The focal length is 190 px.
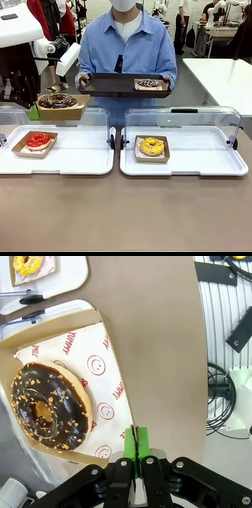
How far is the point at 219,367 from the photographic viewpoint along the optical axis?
55.8 cm

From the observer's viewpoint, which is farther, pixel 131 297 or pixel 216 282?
pixel 216 282

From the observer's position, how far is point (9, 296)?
0.432 m

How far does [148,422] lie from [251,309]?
473 millimetres

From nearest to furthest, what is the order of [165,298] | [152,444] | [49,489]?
[165,298] < [152,444] < [49,489]

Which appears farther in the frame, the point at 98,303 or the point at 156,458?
the point at 98,303

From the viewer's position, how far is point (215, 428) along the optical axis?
61.8 cm

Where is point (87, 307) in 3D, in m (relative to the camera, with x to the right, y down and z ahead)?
(-0.088, -0.171, 0.409)

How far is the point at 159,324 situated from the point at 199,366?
139mm

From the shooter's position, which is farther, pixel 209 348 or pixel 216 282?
pixel 209 348

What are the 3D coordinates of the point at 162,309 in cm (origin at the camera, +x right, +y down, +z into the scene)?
(8.4, -16.5, 40.6)

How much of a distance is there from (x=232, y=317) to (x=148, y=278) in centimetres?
30.7

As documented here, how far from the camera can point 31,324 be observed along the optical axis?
0.449 m

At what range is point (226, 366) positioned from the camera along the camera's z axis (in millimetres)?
563

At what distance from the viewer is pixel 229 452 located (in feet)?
2.508

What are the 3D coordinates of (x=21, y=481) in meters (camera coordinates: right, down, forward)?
(-1.689, 1.617, 2.458)

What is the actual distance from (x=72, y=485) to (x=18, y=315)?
0.510 metres

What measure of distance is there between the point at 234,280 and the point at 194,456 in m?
0.557

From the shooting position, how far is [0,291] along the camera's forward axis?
434mm

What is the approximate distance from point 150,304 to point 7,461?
3030 mm

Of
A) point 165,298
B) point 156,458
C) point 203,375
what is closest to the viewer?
point 156,458

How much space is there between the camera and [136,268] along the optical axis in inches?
14.89

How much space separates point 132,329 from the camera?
0.435m
